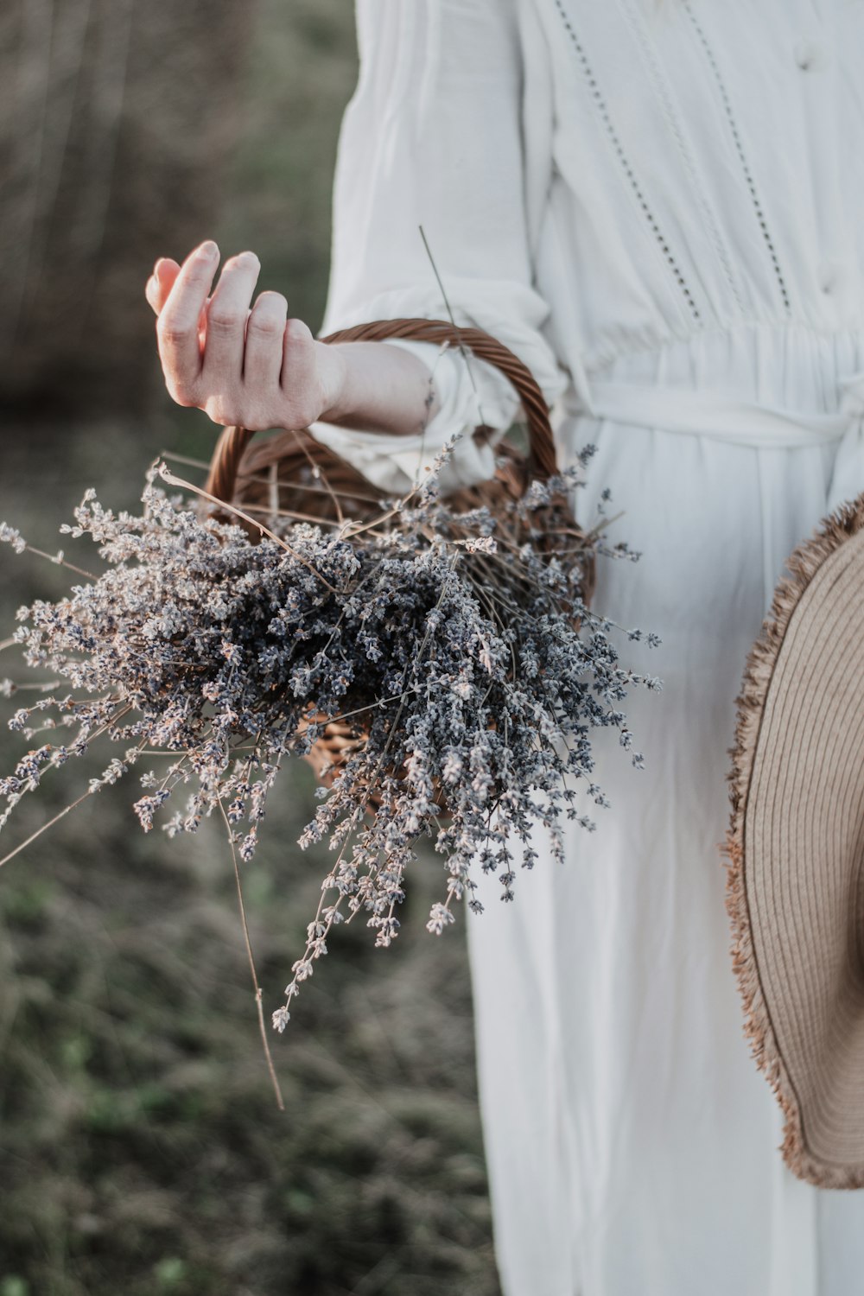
<question>Hey, how wide's the wicker basket? [m]</question>
<answer>0.263 m</answer>
<question>Now find how far the wicker basket at (358,498) is from the braided basket handle at (419,334). [m]</question>
<answer>0.154 m</answer>
<question>How far does the wicker basket lie from the point of view of this shot? [m]</question>
<answer>1.068 m</answer>
